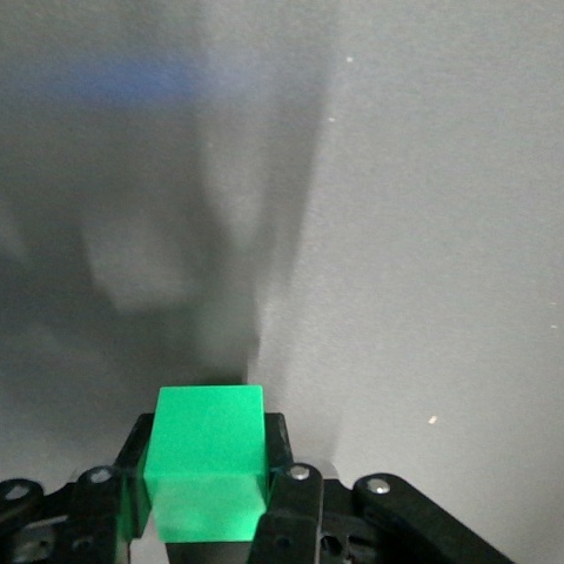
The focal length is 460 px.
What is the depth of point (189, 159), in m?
0.134
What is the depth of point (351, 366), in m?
0.185
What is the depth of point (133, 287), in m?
0.154
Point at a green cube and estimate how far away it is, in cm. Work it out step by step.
Pixel: (207, 452)
Edge pixels: (143, 464), (267, 464)
Size in the image = 267 - 143 = 124 px
True size ~ 3.4 cm
Distance from the camera = focal length * true size / size in the image = 460 * 3.4 / 124 = 12.6 cm
